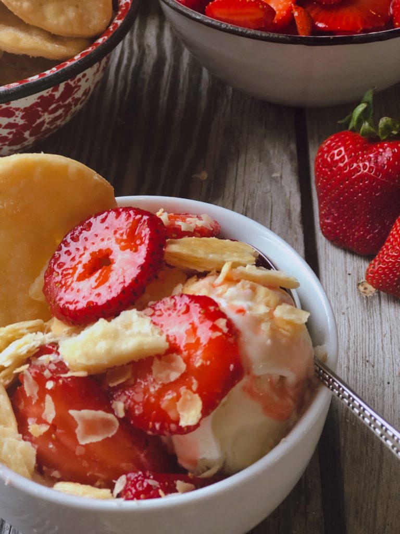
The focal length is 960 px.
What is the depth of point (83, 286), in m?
0.234
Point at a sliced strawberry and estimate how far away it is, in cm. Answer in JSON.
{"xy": [71, 438], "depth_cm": 22.1}
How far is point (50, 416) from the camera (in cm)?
22.2
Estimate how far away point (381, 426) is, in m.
0.218
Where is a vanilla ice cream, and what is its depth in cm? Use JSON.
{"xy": [260, 380], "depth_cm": 22.3}
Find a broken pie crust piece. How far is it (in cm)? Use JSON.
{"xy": [113, 343], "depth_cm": 21.9}
